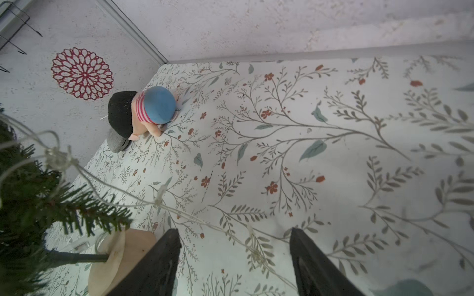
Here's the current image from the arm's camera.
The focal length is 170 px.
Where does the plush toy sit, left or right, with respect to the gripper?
Left

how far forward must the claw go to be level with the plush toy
31.1 cm

